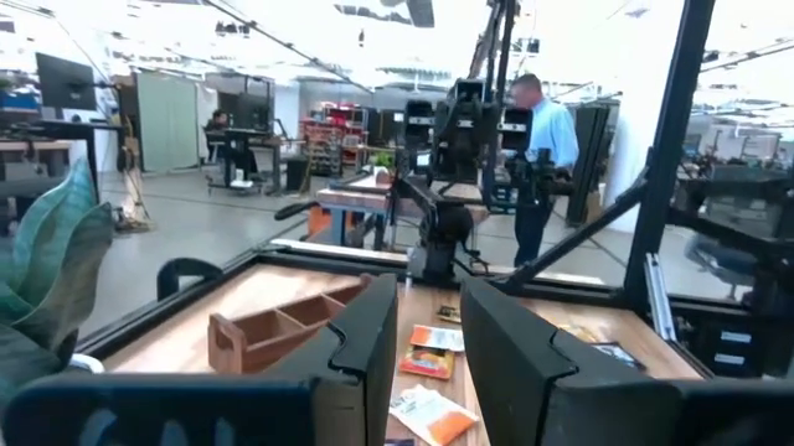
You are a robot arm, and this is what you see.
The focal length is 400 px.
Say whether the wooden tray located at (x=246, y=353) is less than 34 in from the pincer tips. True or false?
True
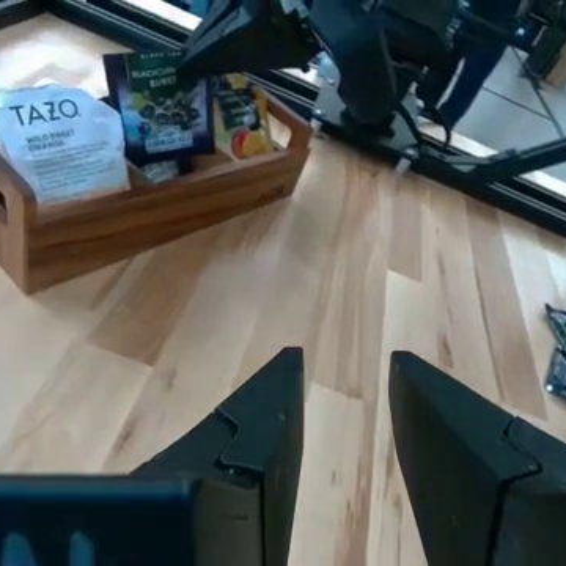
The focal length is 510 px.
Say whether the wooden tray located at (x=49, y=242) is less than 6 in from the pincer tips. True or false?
False
